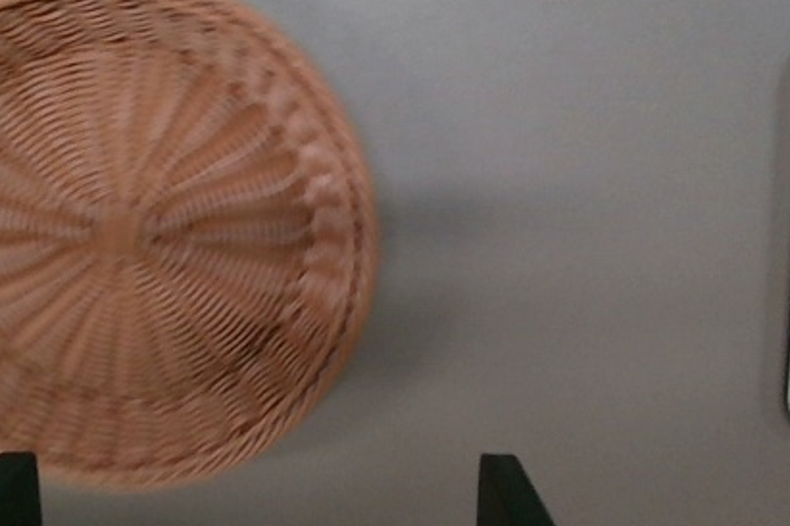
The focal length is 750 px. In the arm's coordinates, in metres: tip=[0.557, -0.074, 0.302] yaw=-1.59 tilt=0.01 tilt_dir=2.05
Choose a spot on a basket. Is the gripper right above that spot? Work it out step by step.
Basket: pixel (104, 217)
Where the gripper would land: (299, 235)
Gap right in the picture: about -0.116 m
Gap up in the picture: about 0.011 m
Picture right, in the arm's axes = (cos(yaw), sin(yaw)) = (cos(-1.59), sin(-1.59)) = (-0.019, -1.000)
Picture up, in the arm's axes = (-sin(yaw), cos(yaw)) = (1.000, -0.019)
Move = gap right * picture right + gap up * picture up = -0.116 * (-0.019, -1.000) + 0.011 * (1.000, -0.019) = (0.013, 0.116) m
Target = tip + move = (0.557, -0.074) + (0.013, 0.116) = (0.570, 0.042) m
Length of the move = sqrt(0.013^2 + 0.116^2) = 0.117 m
Lined up (within 0.02 m)? 0.117 >= 0.02, so no
